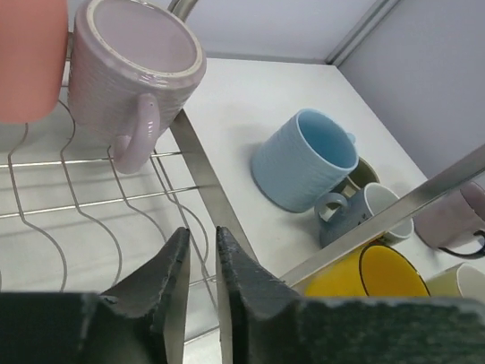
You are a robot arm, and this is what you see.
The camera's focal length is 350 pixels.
the mauve mug near column 450, row 217 or the light blue mug near column 302, row 161 nearer to camera The light blue mug.
closer one? the grey mug near column 345, row 217 / the pale lilac mug near column 128, row 63 The pale lilac mug.
From this vantage point, how far off is the salmon pink mug near column 7, row 54? 22.2 cm.
What's the depth to the dish rack near column 34, row 211? 27.7 cm.
width of the pale lilac mug near column 128, row 63? 9.1 cm.
